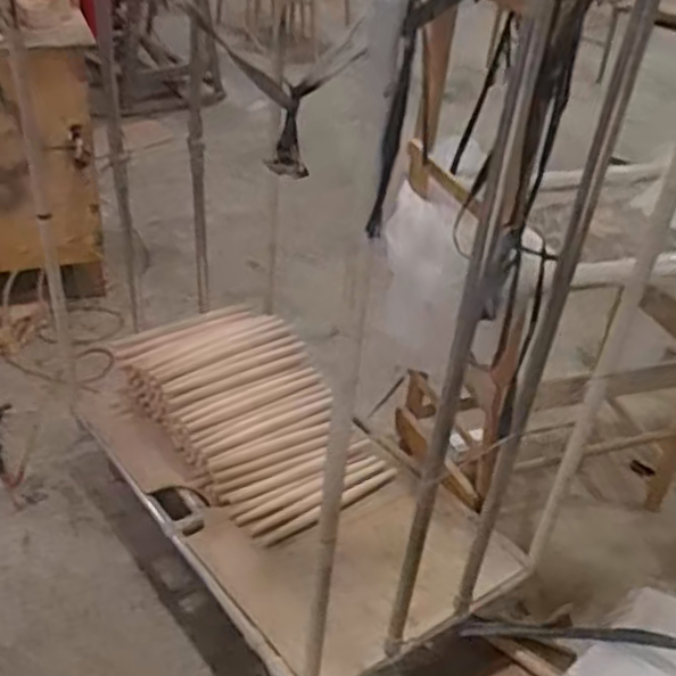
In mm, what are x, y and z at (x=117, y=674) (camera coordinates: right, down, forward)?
(-448, 684, 1544)

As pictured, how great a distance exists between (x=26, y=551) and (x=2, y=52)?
1.252 meters

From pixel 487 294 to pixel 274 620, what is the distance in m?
0.746

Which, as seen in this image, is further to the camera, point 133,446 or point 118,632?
point 133,446

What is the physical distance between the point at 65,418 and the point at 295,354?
2.044ft

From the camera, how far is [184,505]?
1719mm

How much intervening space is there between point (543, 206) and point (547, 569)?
82.9 centimetres

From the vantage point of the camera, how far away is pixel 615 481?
7.153 ft

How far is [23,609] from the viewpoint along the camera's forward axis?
1647 millimetres

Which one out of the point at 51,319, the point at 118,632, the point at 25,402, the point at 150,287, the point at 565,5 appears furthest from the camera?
the point at 150,287

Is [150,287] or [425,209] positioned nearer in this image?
[425,209]

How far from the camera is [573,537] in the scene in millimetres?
1980

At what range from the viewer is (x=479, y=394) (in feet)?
6.371

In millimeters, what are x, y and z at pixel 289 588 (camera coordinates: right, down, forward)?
(-92, 471, 1465)

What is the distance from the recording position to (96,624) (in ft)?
5.359

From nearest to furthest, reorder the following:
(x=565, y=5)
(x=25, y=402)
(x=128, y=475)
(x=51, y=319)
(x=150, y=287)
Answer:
(x=565, y=5) → (x=128, y=475) → (x=25, y=402) → (x=51, y=319) → (x=150, y=287)

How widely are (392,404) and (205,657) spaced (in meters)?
0.840

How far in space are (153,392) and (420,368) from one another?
2.104ft

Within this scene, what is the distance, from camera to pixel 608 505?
2113mm

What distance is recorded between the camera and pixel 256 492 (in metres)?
1.714

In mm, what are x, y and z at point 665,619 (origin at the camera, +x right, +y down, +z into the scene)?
(333, 291, 832)

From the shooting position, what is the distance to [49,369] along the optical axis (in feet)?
7.325
